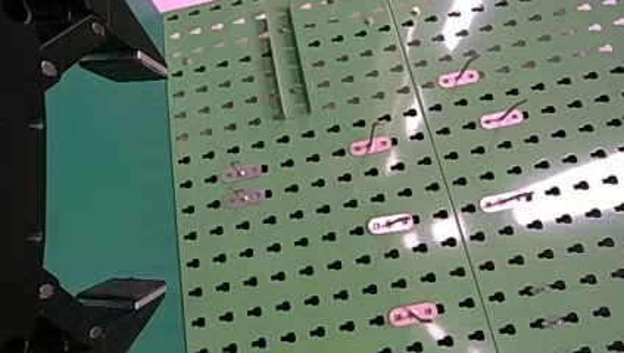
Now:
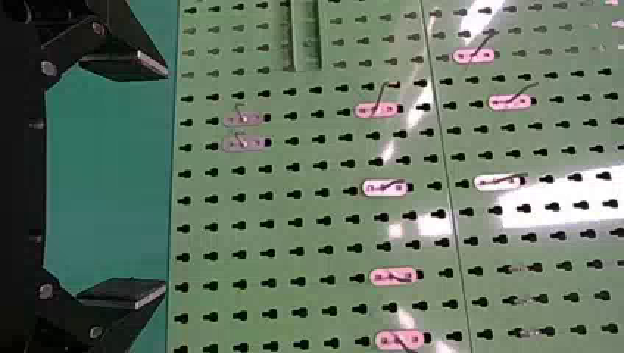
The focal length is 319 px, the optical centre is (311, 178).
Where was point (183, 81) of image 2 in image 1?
[178, 144]
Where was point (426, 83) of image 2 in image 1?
[415, 112]
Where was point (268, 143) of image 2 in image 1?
[269, 194]
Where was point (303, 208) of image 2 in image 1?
[312, 255]
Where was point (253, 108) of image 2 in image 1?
[250, 161]
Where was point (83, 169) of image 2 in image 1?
[88, 261]
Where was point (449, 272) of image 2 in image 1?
[470, 302]
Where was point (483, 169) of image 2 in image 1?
[487, 191]
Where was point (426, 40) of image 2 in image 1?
[409, 70]
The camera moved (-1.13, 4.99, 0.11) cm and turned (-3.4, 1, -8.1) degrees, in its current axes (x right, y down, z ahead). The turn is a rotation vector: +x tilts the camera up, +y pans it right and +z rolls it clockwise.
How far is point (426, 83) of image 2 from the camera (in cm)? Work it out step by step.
Same point in image 1: (415, 112)
Lens distortion: small
With the camera's turn undone = (415, 112) rotated by (3.4, -1, 8.1) degrees = (420, 108)
Disparity in y = 108 - 83 = 25 px
Pixels from centre = 108 - 178 = -70 px
Depth = (focal length * move down - pixels from centre * move ahead) / disparity = (319 * 4.99 - (-70) * 0.11) / 25 = (1591.81 - (-7.7)) / 25 = 1599.51 / 25 = 64.0 cm
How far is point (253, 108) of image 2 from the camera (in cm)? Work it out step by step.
Same point in image 1: (250, 161)
Lens distortion: small
With the camera's turn undone = (250, 161) rotated by (3.4, -1, 8.1) degrees = (248, 133)
Disparity in y = 133 - 108 = 25 px
Pixels from centre = 133 - 178 = -45 px
Depth = (focal length * move down - pixels from centre * move ahead) / disparity = (319 * 4.99 - (-45) * 0.11) / 25 = (1591.81 - (-4.95)) / 25 = 1596.76 / 25 = 63.9 cm
